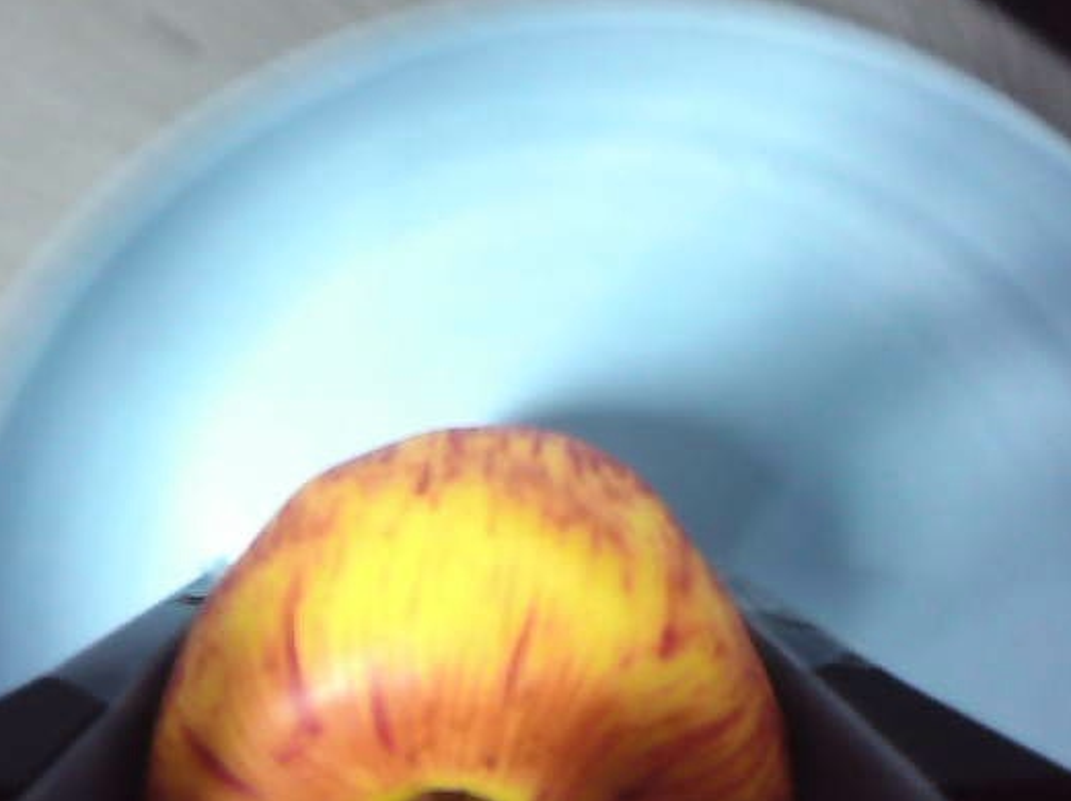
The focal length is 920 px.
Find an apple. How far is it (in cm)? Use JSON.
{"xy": [475, 633], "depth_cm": 7.9}
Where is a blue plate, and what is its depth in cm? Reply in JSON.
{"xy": [716, 237], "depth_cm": 14.9}
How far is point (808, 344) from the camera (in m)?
0.147
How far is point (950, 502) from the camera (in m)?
0.139
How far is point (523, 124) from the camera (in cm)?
15.3
